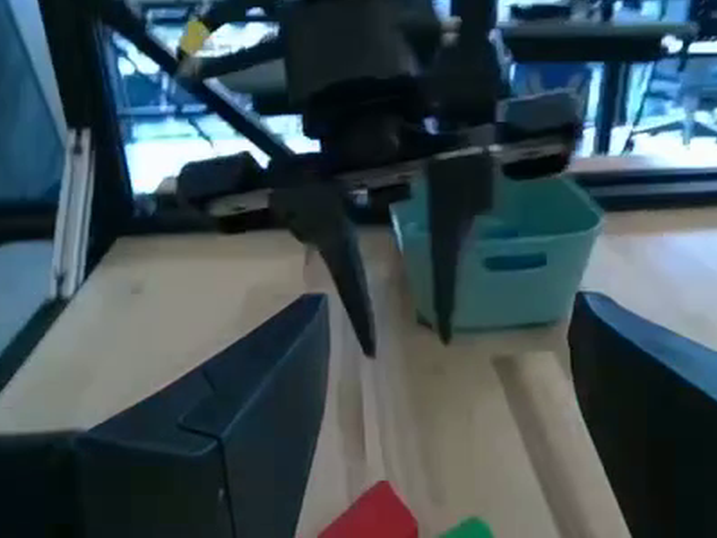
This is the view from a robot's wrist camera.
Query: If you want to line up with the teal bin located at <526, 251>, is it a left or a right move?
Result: From what I can see, right.
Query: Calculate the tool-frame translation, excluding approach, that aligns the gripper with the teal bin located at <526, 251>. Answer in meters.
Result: Move the gripper 0.072 m to the right and 0.102 m down.
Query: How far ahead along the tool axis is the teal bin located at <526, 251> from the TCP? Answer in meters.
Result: Roughly 0.260 m ahead of the tips.
